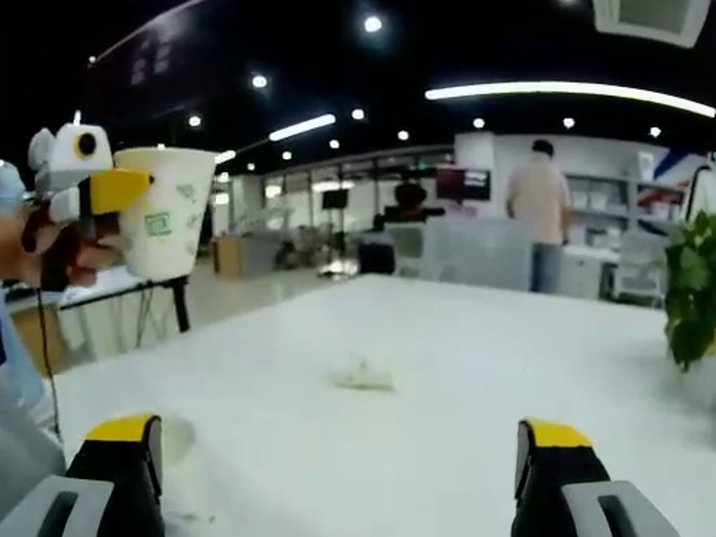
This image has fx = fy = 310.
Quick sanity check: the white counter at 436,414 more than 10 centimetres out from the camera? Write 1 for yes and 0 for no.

1

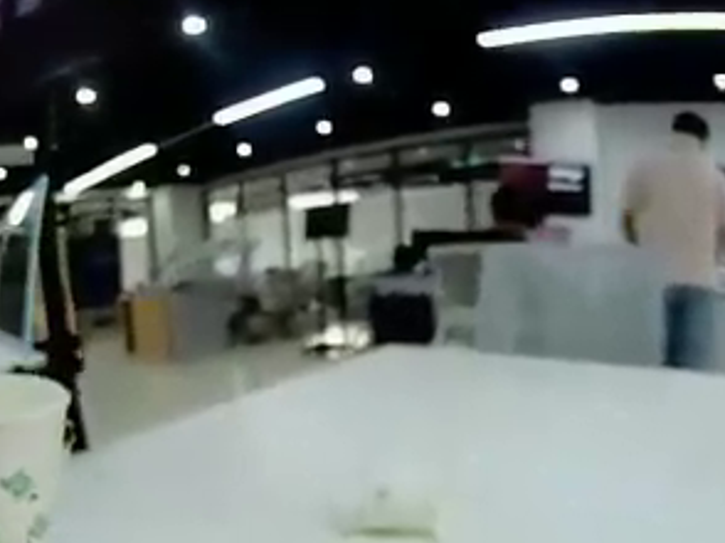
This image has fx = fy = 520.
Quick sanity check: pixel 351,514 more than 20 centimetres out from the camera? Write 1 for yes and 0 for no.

1

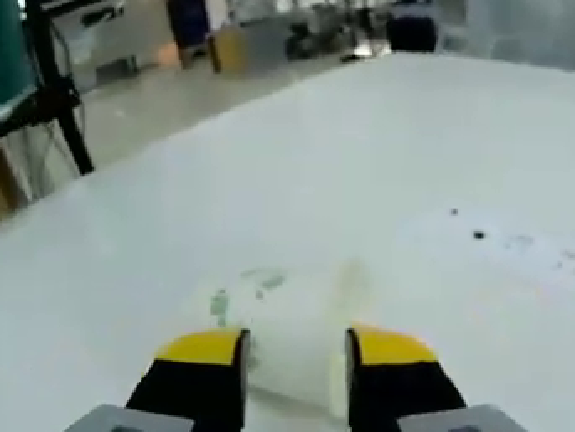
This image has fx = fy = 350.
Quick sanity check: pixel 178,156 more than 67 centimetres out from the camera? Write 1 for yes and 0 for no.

0

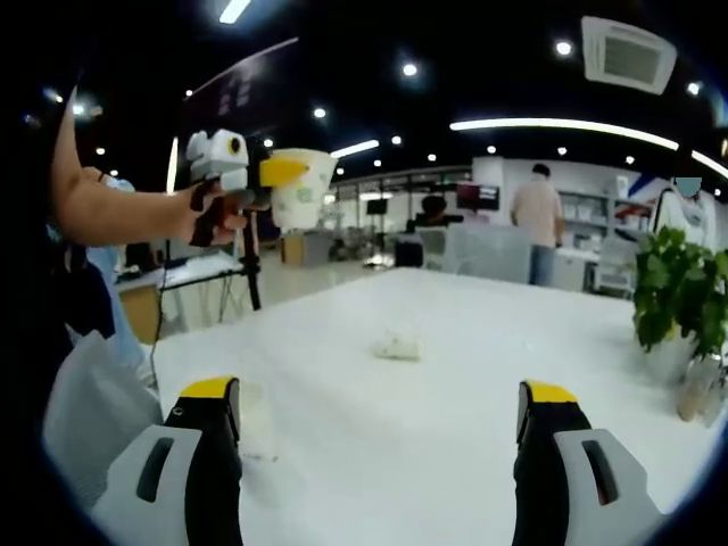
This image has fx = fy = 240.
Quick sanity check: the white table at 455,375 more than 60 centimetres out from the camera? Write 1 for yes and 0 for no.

0

